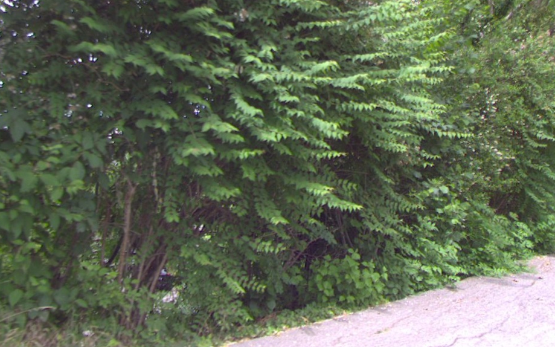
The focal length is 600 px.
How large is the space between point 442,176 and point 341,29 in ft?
12.1

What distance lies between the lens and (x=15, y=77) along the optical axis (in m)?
4.12

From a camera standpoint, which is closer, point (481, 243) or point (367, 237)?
point (367, 237)

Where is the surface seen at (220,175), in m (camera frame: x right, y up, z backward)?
(-0.46, -0.01, -4.72)

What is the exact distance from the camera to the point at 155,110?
4112 mm

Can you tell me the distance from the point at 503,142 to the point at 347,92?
14.8 feet

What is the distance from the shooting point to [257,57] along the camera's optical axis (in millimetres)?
4624

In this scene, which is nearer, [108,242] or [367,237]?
[108,242]

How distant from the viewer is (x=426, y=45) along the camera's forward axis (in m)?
5.82

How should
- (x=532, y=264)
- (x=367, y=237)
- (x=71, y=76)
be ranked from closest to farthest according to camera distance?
1. (x=71, y=76)
2. (x=367, y=237)
3. (x=532, y=264)

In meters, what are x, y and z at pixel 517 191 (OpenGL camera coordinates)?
(3.75, -0.28, -10.17)

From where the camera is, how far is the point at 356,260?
7492mm

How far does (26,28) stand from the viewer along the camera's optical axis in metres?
4.29

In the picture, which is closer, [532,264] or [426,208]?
[426,208]

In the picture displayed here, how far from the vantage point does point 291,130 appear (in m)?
5.07

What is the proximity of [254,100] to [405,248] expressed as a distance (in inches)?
128

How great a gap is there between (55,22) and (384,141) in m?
3.20

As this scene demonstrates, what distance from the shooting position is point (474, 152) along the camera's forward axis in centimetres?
898

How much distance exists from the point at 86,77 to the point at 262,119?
1.37m

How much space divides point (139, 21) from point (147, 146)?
3.16 feet

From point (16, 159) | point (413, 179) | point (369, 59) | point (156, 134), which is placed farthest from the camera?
point (413, 179)

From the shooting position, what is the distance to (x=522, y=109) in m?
9.13

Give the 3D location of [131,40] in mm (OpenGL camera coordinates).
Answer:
(-1133, 993, -4521)
